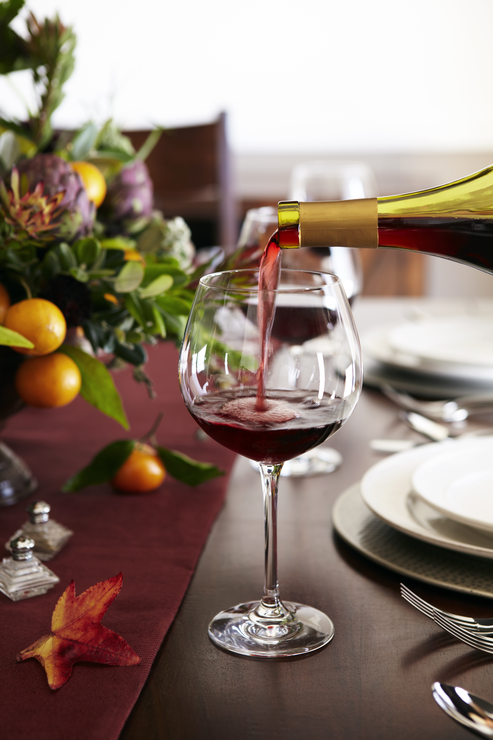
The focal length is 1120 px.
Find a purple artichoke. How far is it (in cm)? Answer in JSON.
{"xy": [58, 183], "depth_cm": 92.7}
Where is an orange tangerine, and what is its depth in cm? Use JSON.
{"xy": [48, 380], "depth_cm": 91.5}
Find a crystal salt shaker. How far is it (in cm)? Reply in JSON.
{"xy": [43, 531], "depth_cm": 88.5}
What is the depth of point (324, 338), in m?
0.781
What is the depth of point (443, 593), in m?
0.805
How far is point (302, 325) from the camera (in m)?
0.788
